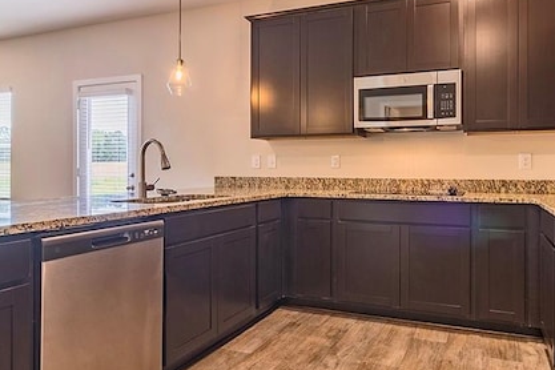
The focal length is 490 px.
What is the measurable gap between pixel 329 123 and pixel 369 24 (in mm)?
806

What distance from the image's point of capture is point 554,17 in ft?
10.5

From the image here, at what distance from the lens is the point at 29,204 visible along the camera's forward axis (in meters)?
2.46

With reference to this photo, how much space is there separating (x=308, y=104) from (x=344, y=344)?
188 centimetres

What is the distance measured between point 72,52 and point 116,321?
410 centimetres

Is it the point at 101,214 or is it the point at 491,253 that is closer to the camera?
the point at 101,214

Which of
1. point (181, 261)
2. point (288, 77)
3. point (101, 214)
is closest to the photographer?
point (101, 214)

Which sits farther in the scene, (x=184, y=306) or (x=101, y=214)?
(x=184, y=306)

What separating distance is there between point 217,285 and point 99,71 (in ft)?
10.8

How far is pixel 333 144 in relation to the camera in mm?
4169

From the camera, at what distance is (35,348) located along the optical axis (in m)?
1.74

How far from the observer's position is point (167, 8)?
469 centimetres

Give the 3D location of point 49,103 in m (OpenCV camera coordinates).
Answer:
(-2.54, -0.91, 5.42)

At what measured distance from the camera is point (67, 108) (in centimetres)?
533

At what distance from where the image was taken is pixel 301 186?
14.1 ft

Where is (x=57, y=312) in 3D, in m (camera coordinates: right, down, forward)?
(-0.81, 0.47, 1.81)

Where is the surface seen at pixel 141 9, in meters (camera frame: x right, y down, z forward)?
(-1.32, -1.71, 4.72)

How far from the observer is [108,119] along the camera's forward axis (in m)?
5.16

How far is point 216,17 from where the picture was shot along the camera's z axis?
4.59 meters

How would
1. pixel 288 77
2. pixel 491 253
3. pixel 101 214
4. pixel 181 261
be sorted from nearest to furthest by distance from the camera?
pixel 101 214, pixel 181 261, pixel 491 253, pixel 288 77

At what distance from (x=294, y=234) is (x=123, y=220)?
187 centimetres

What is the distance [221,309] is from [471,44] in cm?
249

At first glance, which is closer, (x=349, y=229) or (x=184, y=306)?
(x=184, y=306)
